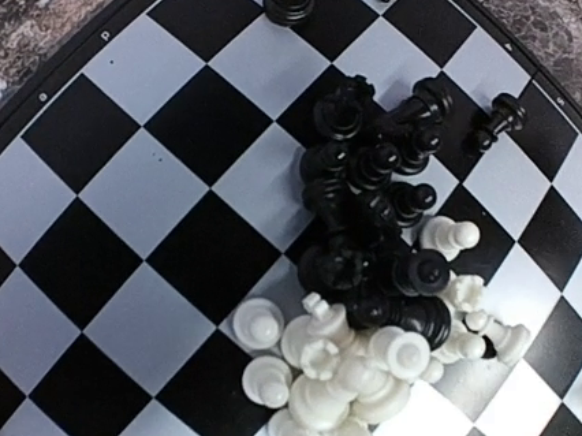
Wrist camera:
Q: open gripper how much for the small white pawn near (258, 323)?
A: 16 mm
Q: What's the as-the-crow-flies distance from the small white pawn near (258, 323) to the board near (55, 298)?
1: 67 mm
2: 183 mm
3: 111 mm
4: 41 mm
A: 1: 67 mm
